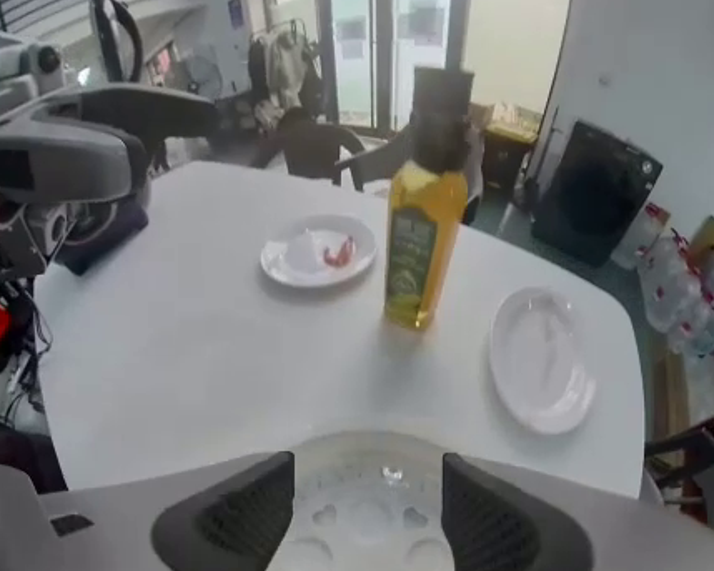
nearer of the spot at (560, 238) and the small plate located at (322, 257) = small plate located at (322, 257)
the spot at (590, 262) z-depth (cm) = 163
